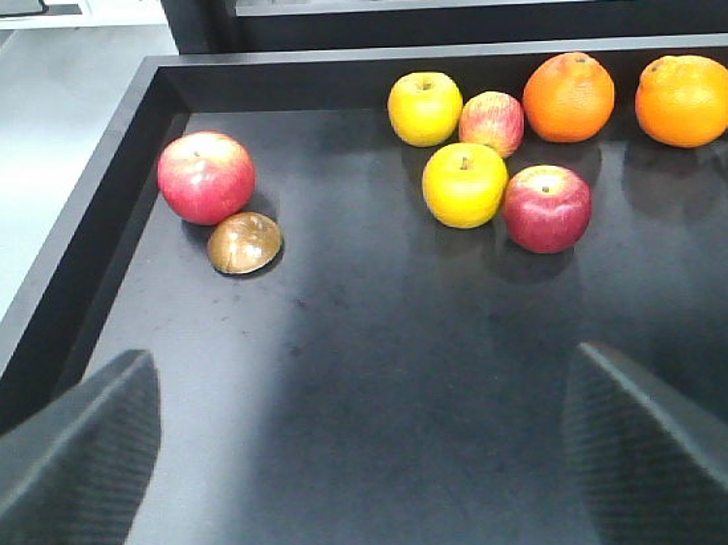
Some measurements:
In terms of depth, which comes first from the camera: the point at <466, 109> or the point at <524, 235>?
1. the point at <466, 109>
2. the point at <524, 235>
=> 2. the point at <524, 235>
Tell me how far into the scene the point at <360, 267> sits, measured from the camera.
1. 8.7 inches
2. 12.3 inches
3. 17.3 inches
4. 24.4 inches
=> 4. 24.4 inches
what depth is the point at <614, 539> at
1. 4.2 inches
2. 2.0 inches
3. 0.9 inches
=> 1. 4.2 inches
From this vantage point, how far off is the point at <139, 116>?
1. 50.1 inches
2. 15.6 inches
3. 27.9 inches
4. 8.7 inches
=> 3. 27.9 inches
